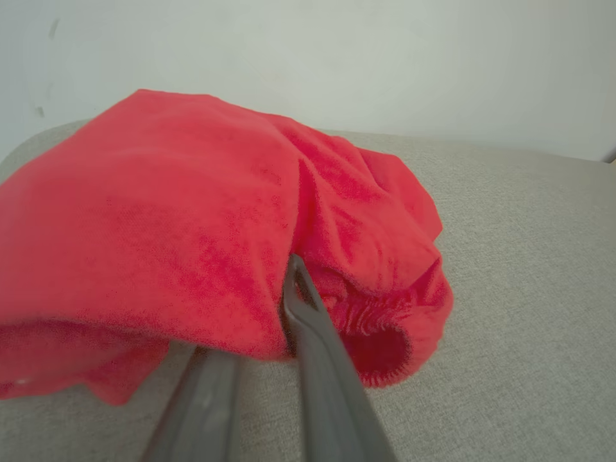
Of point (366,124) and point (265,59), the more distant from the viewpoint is point (366,124).
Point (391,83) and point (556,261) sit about 0.317 meters from each other.
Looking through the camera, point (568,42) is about 0.449 meters away.
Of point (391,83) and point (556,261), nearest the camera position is point (556,261).
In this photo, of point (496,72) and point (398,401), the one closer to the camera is point (398,401).
